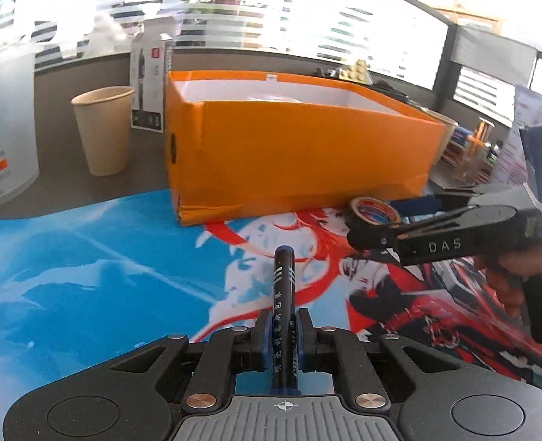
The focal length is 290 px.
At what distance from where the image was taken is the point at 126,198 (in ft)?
0.847

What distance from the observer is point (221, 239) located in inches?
8.91

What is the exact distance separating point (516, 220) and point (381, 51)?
55.1cm

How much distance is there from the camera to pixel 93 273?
0.178 m

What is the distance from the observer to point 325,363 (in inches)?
3.49

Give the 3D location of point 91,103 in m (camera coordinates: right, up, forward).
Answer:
(-0.183, 0.122, 0.235)

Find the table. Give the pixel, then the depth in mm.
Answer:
[62,180], 282 mm

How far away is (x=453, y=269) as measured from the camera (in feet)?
0.756

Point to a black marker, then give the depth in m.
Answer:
(283, 299), 0.142 m

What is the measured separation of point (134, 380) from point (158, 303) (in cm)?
11.4

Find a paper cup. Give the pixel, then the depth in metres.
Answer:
[102,129], 0.262 metres

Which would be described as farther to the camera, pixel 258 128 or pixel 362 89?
pixel 362 89

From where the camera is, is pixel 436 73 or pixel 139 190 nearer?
pixel 139 190

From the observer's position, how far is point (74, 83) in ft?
1.162

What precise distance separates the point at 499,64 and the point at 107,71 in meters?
0.810

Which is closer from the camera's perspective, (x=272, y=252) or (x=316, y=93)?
(x=272, y=252)

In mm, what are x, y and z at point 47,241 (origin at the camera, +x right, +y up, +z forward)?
(-195, -12, 195)

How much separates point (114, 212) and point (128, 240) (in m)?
0.047

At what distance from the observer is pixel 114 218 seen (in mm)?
231

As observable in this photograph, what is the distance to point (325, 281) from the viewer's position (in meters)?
0.203
